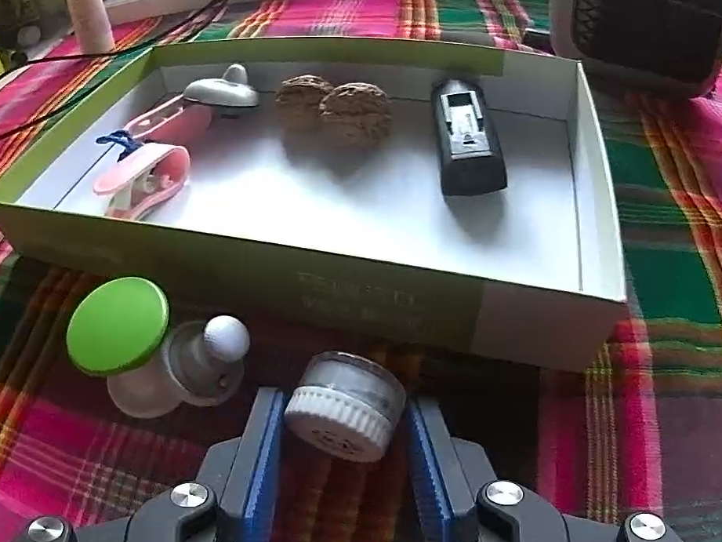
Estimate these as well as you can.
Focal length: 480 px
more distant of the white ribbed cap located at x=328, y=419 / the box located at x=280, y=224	the box
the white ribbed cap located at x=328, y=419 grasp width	2.5 centimetres
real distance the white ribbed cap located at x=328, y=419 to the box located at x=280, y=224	9.8 centimetres
